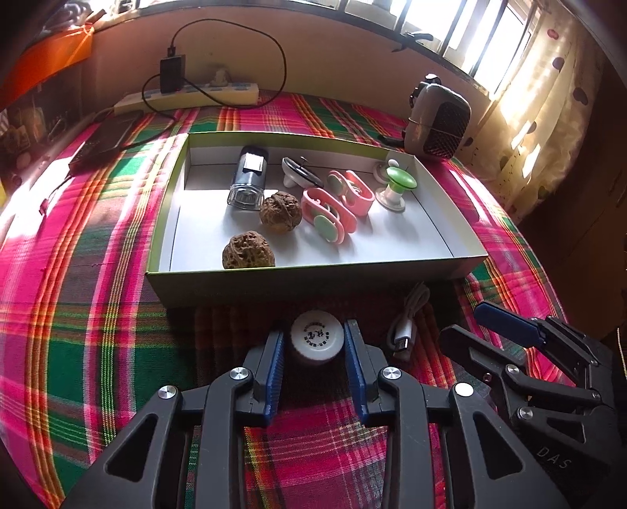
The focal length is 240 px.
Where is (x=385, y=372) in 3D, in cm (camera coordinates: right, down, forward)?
(2.6, 3.8, 7.8)

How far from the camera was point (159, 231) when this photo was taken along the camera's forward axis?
0.363 feet

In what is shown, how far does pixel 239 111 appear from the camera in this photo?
298 millimetres

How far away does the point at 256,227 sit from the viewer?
6.56 inches

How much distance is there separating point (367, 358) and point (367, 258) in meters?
0.098

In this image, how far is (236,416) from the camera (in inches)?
2.41

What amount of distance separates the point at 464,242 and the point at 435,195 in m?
0.062

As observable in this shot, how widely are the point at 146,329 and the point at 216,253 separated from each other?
2.59 inches

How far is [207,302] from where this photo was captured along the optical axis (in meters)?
0.120

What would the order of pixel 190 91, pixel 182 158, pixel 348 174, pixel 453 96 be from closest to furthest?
pixel 182 158 → pixel 348 174 → pixel 453 96 → pixel 190 91

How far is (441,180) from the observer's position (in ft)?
1.042

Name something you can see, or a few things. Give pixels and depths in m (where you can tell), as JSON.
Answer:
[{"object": "dark cylinder", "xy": [249, 178], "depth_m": 0.162}, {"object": "coiled white USB cable", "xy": [407, 319]}, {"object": "green-rimmed box", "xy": [313, 280], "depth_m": 0.125}, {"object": "black-and-white gadget", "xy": [298, 173], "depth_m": 0.175}, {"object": "green-topped knob", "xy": [395, 188], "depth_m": 0.211}, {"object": "small round white jar", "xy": [318, 340], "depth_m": 0.111}]

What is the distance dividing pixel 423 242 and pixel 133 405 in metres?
0.248

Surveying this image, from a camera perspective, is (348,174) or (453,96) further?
(453,96)

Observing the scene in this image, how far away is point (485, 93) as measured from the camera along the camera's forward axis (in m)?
0.449

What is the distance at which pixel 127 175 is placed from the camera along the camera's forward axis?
17.1cm

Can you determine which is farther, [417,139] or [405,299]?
[417,139]

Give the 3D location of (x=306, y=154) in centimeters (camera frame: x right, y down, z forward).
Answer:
(-0.7, -10.8, 21.6)
